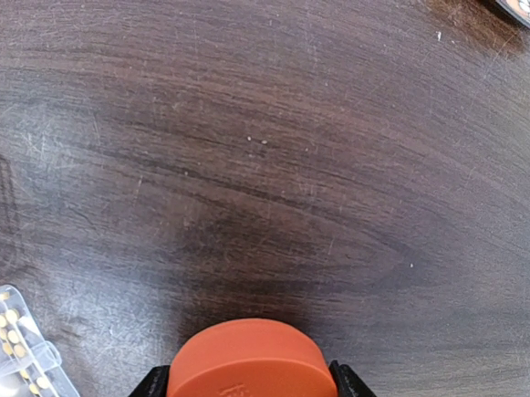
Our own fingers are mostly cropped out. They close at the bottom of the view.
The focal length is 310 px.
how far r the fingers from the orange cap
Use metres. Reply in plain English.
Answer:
From the fingertips, the distance to the orange cap comes to 0.027 meters.
